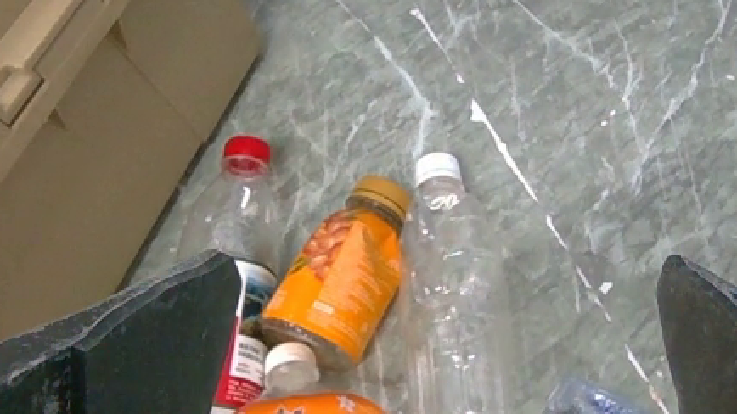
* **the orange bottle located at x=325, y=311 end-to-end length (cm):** 11.6
